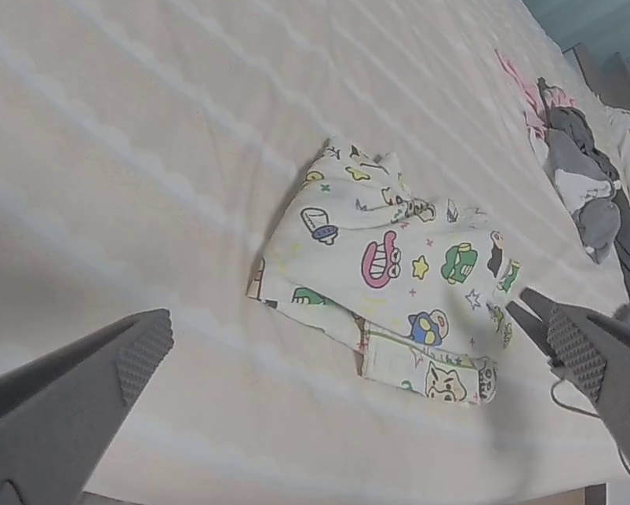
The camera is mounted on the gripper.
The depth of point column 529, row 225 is 0.656 m.
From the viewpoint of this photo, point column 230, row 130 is 0.332 m away.
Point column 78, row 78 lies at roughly 0.257 m from the camera.
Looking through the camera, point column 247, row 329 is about 0.309 m away.
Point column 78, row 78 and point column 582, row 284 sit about 0.881 m from each other.
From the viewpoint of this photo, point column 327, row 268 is 0.320 m away.
